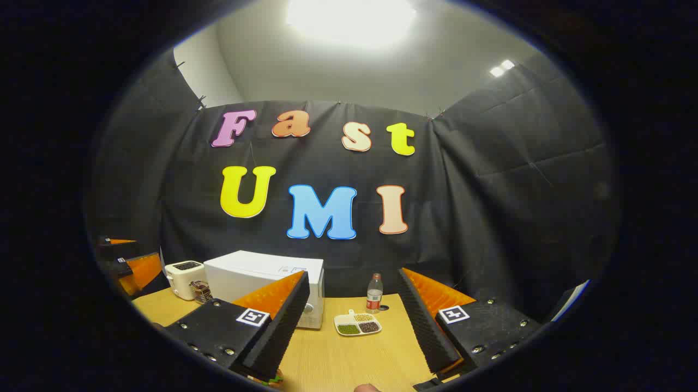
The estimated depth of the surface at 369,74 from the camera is 150 cm.
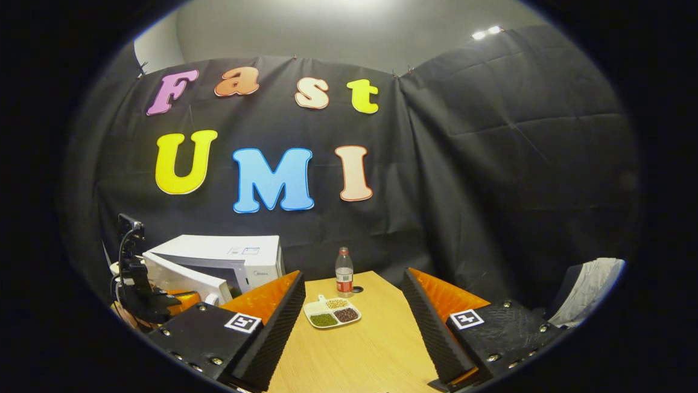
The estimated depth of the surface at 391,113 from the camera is 101 cm.
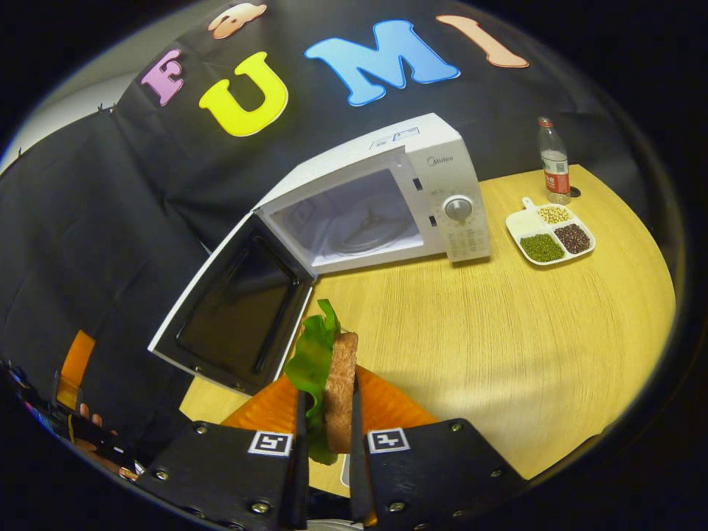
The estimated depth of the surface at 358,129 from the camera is 54 cm.
